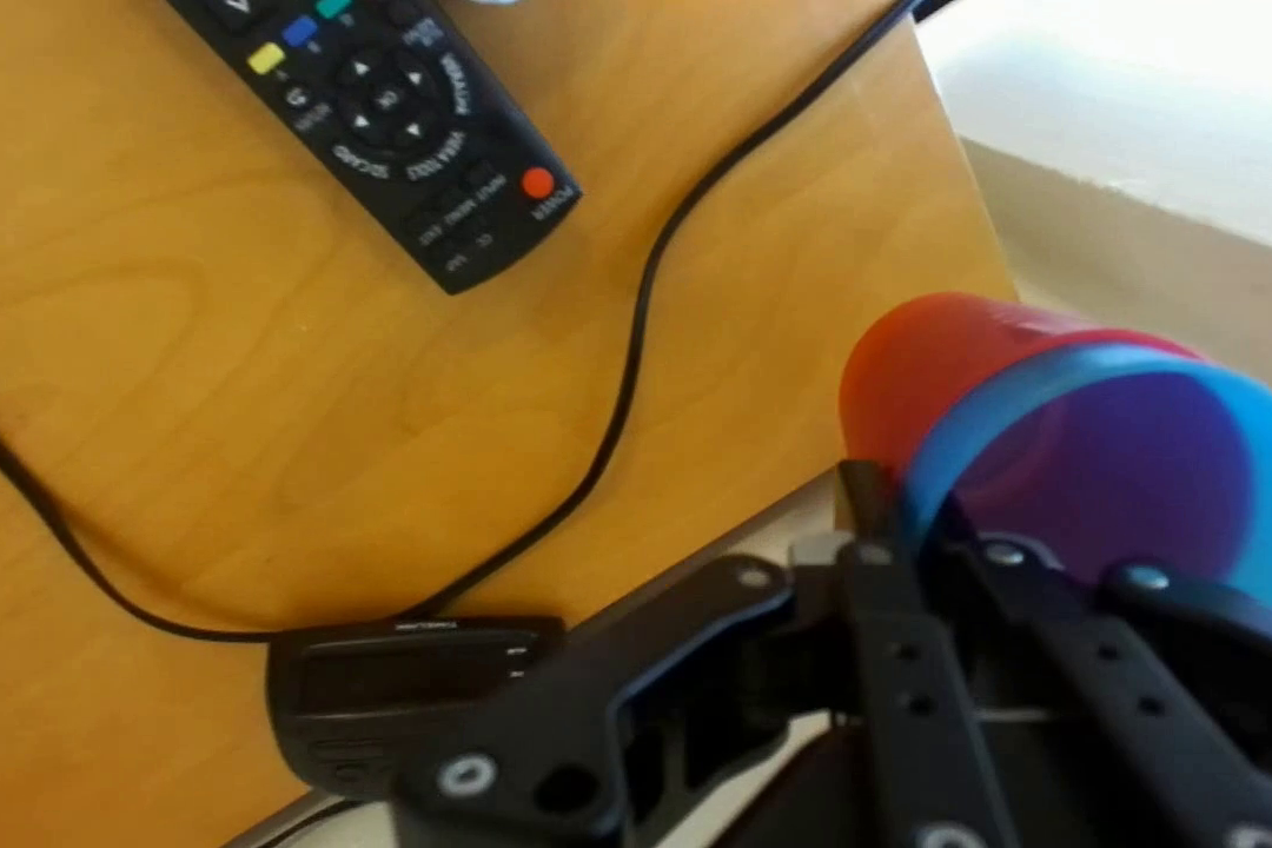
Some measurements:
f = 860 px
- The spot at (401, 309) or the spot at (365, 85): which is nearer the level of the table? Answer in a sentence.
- It's the spot at (401, 309).
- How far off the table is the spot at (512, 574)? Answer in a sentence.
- It's 0 millimeters up.
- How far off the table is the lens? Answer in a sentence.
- It's 274 millimeters up.
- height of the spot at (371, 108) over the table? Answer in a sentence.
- It's 25 millimeters up.
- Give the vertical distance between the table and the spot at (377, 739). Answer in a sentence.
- Its height is 43 millimeters.
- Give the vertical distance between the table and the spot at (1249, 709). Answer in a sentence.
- It's 215 millimeters up.
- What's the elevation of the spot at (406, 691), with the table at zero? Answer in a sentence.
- Its height is 36 millimeters.
